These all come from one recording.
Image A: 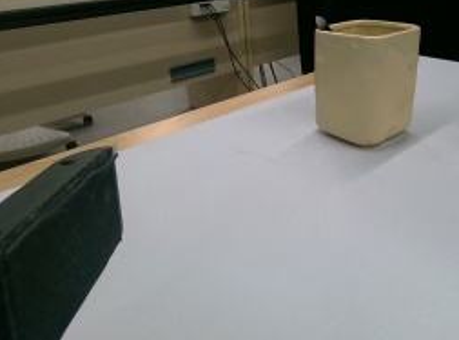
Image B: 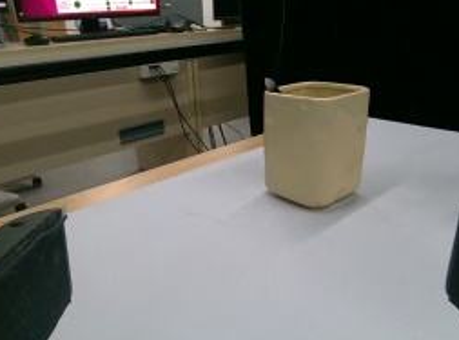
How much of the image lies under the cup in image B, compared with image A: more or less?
Less.

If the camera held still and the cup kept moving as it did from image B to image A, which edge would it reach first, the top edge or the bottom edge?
The top edge.

